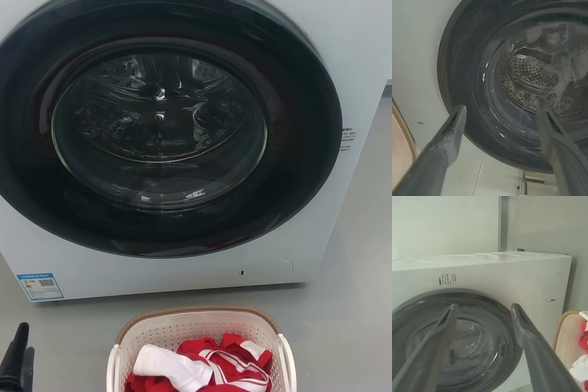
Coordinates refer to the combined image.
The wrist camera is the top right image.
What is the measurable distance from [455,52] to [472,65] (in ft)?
0.14

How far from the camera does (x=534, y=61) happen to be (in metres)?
0.39

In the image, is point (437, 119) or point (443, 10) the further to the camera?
point (437, 119)

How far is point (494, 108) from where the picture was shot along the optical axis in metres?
0.46

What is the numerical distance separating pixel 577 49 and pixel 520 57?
0.375ft

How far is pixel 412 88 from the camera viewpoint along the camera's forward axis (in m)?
0.48

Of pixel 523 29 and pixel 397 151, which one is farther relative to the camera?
pixel 397 151

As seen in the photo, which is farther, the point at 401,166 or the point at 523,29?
the point at 401,166

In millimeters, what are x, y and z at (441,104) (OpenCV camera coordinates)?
(-125, 17, 481)

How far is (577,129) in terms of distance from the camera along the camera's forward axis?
1.421ft

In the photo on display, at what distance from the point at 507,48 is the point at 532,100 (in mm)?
154

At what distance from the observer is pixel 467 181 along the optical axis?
4.188 ft

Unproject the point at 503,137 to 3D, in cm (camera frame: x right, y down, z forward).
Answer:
(3.7, 10.7, 48.5)

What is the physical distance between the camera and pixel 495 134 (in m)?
0.48

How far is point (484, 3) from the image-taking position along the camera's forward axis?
307mm

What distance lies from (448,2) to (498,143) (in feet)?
1.15

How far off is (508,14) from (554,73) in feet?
0.54

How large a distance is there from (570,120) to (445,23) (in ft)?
1.19

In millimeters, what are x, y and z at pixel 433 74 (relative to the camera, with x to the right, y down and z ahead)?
(-134, -55, 436)

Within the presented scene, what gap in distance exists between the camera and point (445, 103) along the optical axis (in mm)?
424

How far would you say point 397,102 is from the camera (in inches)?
20.57
